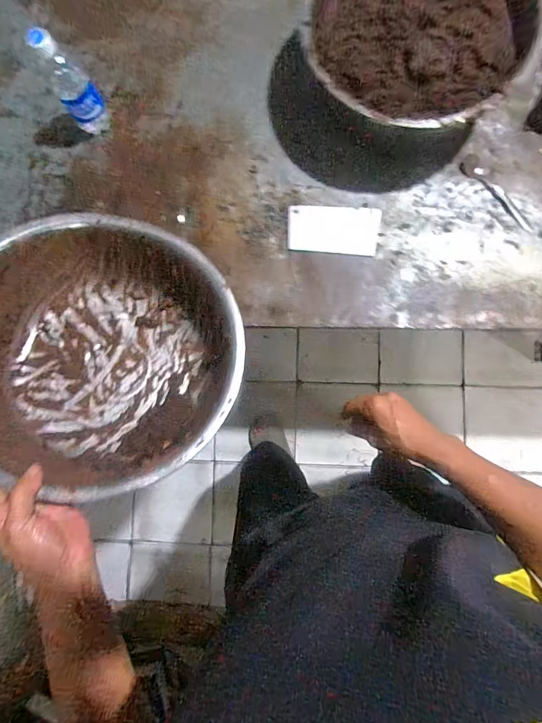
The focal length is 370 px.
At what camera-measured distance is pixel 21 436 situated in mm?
484

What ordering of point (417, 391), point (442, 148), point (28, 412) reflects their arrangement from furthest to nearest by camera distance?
point (417, 391), point (442, 148), point (28, 412)

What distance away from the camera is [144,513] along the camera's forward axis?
1399 millimetres

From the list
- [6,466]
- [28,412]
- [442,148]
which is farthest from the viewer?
[442,148]

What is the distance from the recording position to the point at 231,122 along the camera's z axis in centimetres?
66.8

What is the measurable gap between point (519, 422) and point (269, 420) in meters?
0.900

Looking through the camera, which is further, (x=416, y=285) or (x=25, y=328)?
(x=416, y=285)

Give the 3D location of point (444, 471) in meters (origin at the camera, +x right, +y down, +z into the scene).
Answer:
(0.200, 0.126, 0.424)

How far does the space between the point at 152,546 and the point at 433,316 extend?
128.3 cm

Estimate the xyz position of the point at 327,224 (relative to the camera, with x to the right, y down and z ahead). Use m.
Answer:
(0.099, -0.241, 0.649)

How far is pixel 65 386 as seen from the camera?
53.8 centimetres

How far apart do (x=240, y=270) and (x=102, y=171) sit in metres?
0.328

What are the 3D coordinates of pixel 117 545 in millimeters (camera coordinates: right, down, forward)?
(-559, 668, 1345)

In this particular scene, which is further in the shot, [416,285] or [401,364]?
[401,364]

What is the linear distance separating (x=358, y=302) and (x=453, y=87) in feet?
1.154

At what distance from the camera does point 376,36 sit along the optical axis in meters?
0.571

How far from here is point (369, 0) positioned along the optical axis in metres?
0.562

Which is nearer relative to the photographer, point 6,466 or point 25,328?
point 6,466

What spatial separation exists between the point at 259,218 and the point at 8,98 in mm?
505

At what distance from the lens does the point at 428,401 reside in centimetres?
133.1

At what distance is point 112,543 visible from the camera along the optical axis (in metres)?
1.339

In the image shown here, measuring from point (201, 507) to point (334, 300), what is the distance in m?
1.039

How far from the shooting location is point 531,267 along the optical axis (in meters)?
0.618
